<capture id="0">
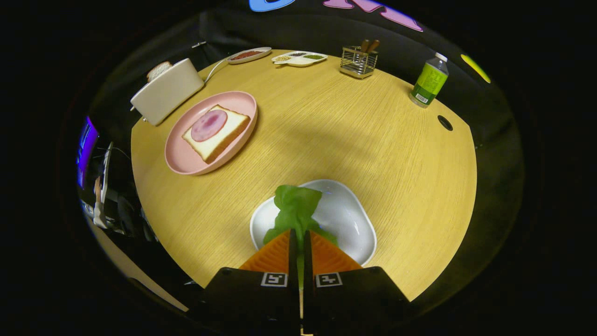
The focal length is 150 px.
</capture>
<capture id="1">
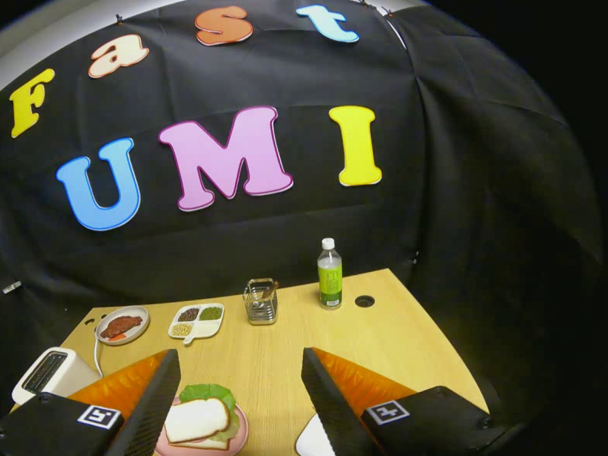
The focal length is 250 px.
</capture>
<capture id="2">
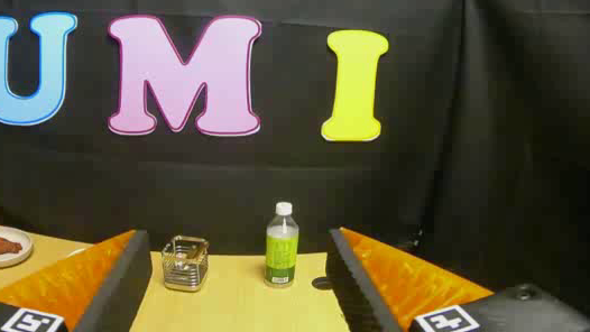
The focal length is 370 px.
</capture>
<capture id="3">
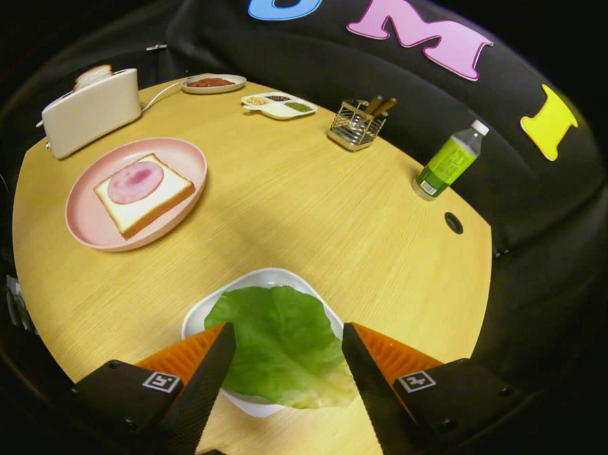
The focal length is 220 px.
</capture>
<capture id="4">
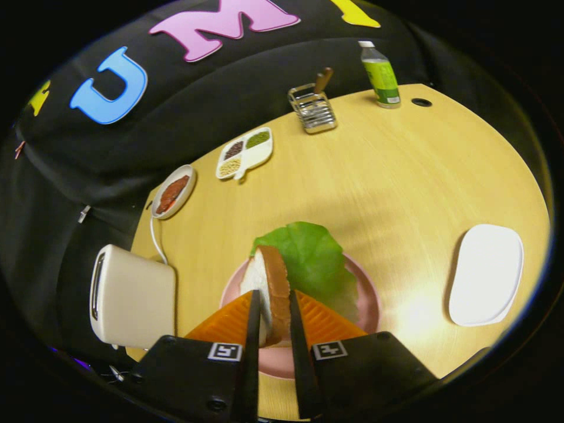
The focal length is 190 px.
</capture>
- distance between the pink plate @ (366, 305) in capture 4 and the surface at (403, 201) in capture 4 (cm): 15.8
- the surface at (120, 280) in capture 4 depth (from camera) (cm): 21.0
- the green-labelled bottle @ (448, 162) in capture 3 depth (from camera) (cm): 31.2
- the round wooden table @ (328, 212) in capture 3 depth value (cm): 31.2
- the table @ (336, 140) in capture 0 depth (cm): 23.7
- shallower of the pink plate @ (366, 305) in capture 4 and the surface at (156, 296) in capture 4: pink plate @ (366, 305) in capture 4
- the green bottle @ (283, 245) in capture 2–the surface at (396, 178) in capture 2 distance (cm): 43.8
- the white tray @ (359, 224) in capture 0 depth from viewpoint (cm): 17.7
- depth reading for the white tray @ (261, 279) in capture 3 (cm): 21.5
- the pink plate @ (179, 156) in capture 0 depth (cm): 23.2
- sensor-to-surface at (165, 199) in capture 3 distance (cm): 22.8
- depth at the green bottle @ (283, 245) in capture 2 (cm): 67.6
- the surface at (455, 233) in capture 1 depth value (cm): 84.5
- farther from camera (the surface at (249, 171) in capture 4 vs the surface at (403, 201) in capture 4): surface at (249, 171) in capture 4
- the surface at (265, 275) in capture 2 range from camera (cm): 72.0
